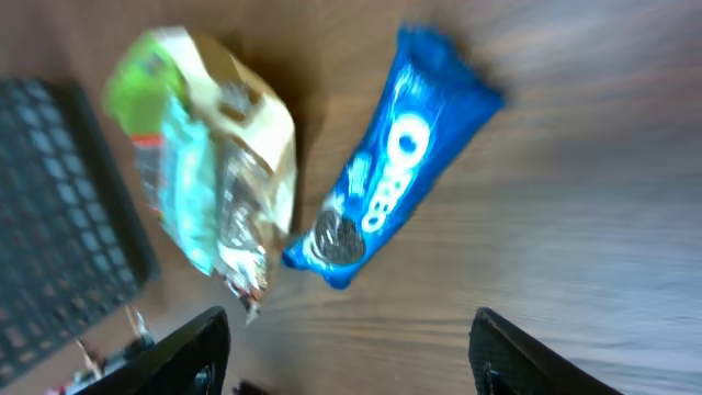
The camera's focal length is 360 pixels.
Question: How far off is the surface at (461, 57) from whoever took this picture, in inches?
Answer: About 7.1 inches from the camera.

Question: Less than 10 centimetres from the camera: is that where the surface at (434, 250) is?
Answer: no

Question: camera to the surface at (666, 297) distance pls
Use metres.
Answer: It's roughly 0.164 metres from the lens.

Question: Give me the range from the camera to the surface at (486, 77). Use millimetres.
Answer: About 176 millimetres from the camera.

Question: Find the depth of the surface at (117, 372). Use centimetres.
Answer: The depth is 6.1 centimetres.

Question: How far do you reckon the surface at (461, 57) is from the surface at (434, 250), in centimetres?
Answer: My estimate is 11.9 centimetres.

